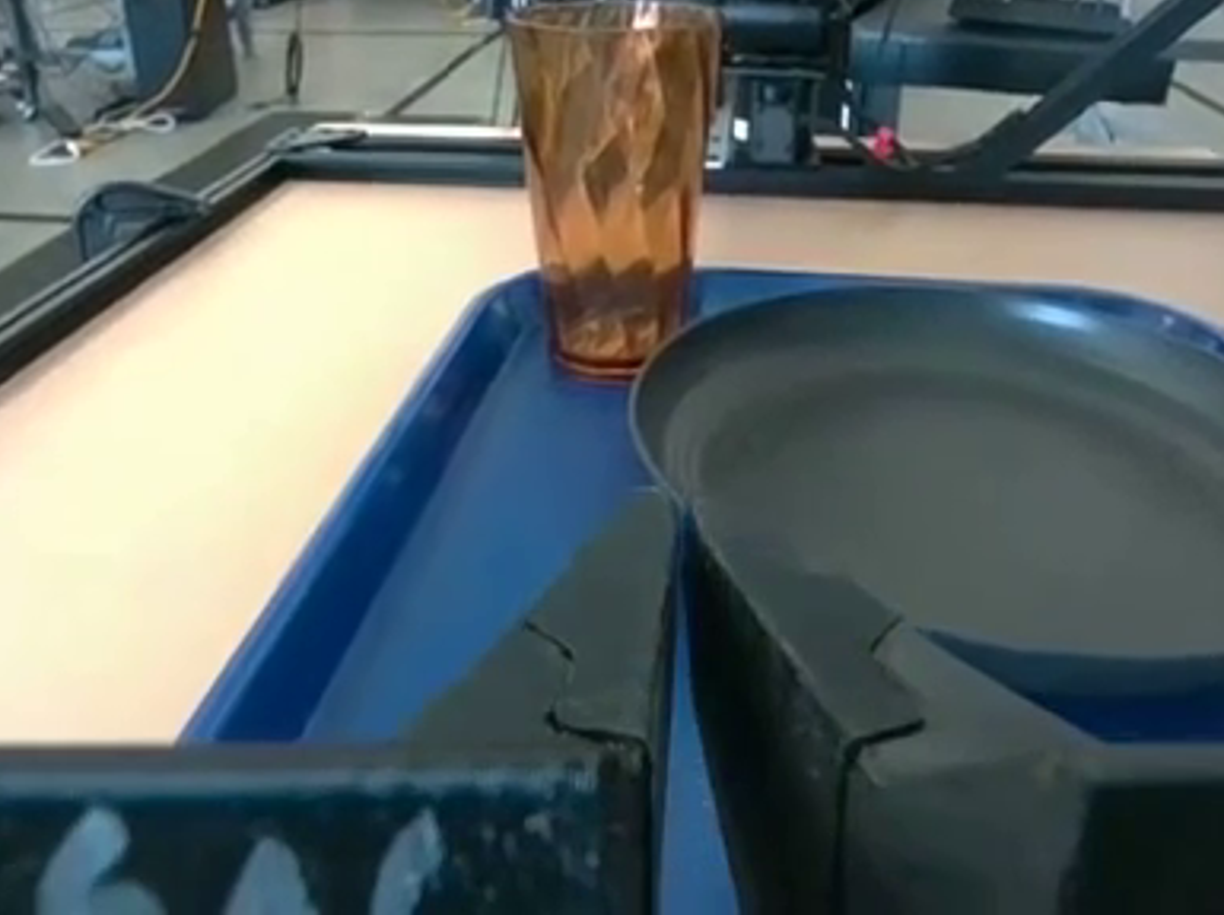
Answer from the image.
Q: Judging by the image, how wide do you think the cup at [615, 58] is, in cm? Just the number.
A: 7.5
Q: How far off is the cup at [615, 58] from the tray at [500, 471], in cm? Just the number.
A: 17.1
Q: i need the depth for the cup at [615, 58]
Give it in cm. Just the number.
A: 41.0
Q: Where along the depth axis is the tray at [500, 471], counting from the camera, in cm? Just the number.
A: 41.5
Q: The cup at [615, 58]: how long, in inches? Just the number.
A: 6.7
